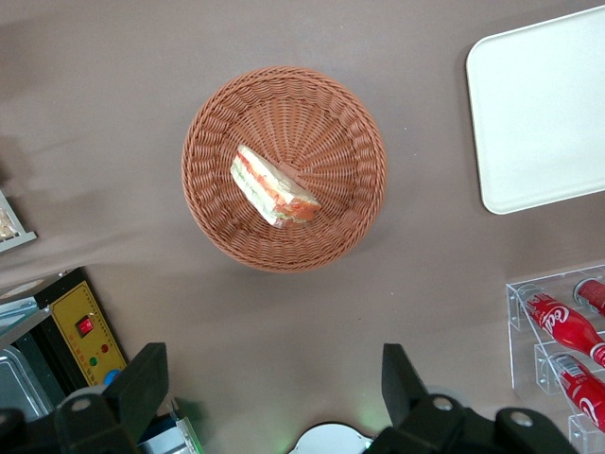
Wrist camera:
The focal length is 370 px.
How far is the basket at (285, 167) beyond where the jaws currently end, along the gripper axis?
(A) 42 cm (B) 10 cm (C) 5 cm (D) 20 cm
A
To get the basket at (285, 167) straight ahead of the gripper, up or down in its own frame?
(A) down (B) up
B
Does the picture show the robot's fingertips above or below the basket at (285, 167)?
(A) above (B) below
B
